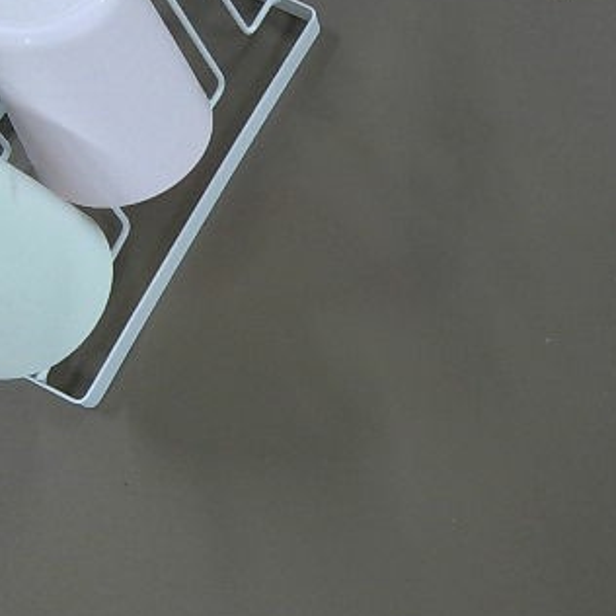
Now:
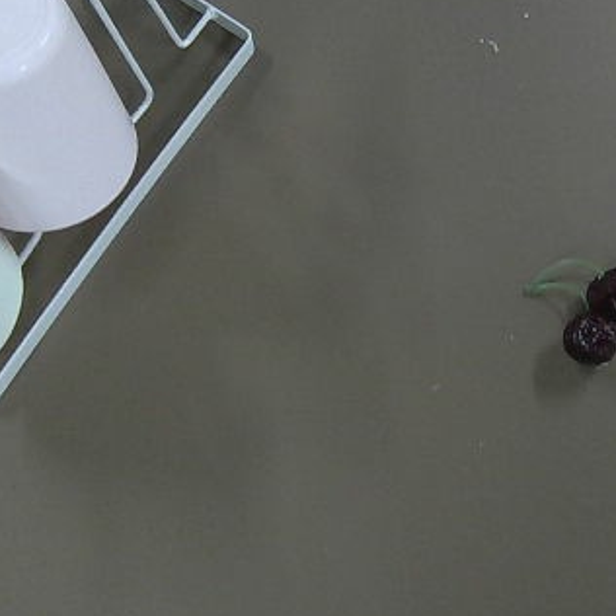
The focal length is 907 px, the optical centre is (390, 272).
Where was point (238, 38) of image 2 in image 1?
[302, 19]
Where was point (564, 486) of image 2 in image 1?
out of view
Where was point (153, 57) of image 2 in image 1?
[223, 49]
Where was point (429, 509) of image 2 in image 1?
[556, 468]
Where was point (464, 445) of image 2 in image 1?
[586, 397]
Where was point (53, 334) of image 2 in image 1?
[150, 329]
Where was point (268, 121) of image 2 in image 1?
[341, 96]
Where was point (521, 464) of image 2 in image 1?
out of view
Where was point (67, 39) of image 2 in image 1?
out of view
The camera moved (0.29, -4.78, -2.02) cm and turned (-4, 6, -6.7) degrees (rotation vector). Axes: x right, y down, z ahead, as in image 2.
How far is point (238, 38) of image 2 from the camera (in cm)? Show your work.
Same point in image 1: (302, 19)
Lens distortion: small
Corrected for the turn = (302, 19) rotated by (4, -6, 6.7) degrees = (237, -69)
Shift in y = -69 − 38 = -107 px
Pixels from centre = -69 − 272 = -341 px
Depth = (focal length × move down − pixels from centre × move ahead) / shift = (907 × (-4.78) − (-341) × (-2.02)) / (-107) = (-4335.46 − 688.82) / (-107) = -5024.28 / (-107) = 47.0 cm
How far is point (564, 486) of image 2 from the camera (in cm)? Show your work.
Same point in image 1: out of view, so can't triangulate
Depth ≈ 42.9 cm
